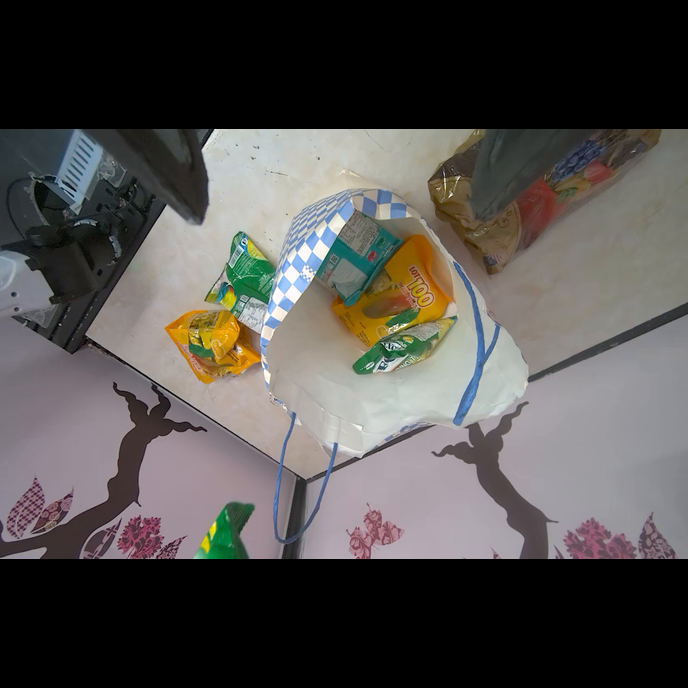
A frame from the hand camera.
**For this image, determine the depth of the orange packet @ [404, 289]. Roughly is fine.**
464 mm.

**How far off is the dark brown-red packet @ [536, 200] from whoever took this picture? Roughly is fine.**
365 mm.

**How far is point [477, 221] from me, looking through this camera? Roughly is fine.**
402 mm.

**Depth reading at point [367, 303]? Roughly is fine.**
482 mm.

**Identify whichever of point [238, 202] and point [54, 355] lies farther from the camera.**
Point [54, 355].

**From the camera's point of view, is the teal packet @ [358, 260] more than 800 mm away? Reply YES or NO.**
NO.

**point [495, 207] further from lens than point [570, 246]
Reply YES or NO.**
NO.

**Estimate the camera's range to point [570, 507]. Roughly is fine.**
468 mm.

